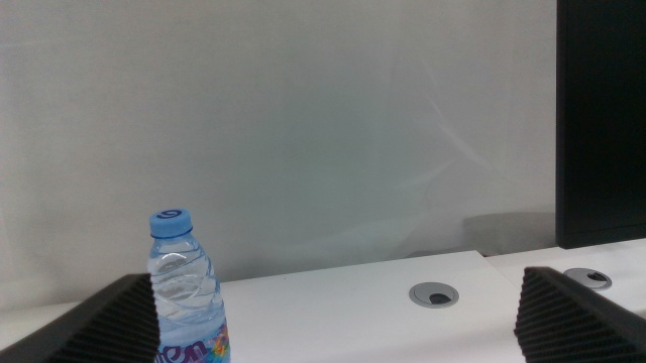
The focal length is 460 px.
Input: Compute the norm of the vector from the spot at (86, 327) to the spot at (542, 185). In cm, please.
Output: 71.7 cm
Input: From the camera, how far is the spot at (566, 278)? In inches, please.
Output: 4.2 in
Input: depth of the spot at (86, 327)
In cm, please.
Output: 8.7 cm
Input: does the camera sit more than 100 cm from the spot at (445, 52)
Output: No
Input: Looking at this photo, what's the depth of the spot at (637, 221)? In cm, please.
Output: 45.1 cm
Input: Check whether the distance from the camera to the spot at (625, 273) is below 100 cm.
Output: Yes
